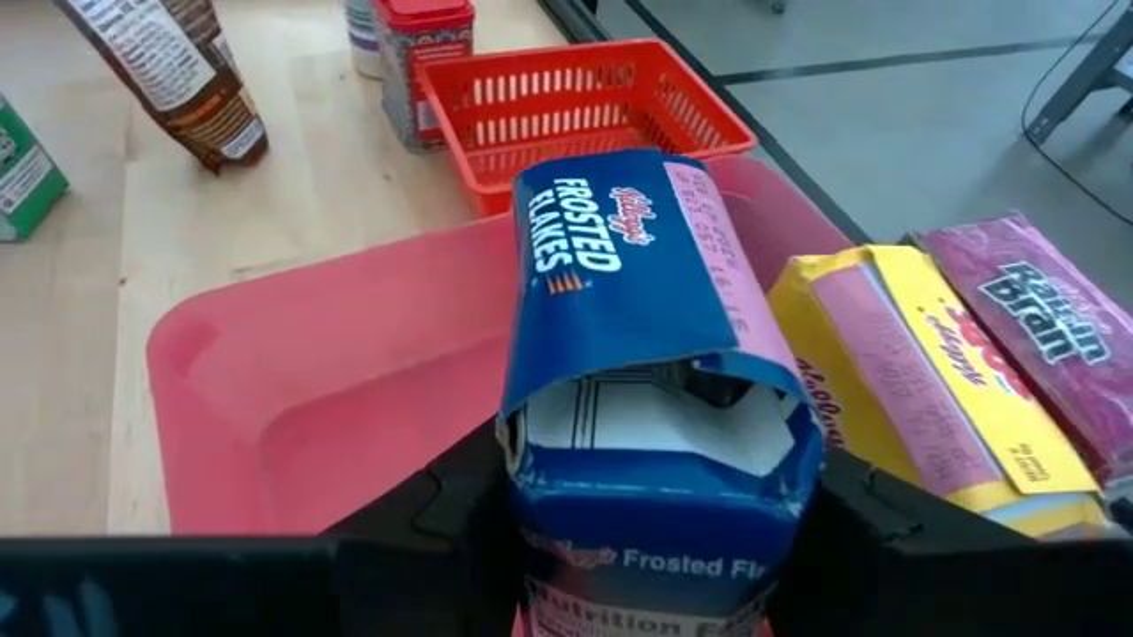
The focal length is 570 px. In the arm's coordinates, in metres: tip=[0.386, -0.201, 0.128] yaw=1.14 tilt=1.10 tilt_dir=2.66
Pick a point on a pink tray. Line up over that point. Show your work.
Pink tray: at (303, 390)
Where the gripper would land: (625, 420)
Offset right in the picture ~ -0.109 m
Offset up in the picture ~ 0.077 m
Picture right, in the arm's axes = (cos(yaw), sin(yaw)) = (cos(1.14), sin(1.14)) = (0.418, 0.909)
Picture up, in the arm's axes = (-sin(yaw), cos(yaw)) = (-0.909, 0.418)
Move = offset right * picture right + offset up * picture up = -0.109 * (0.418, 0.909) + 0.077 * (-0.909, 0.418) = (-0.116, -0.067) m
New position = tip + move = (0.386, -0.201) + (-0.116, -0.067) = (0.270, -0.268) m
Distance to move = sqrt((-0.116)**2 + (-0.067)**2) = 0.134 m
Already lined up (within 0.02 m)? 0.134 >= 0.02, so no
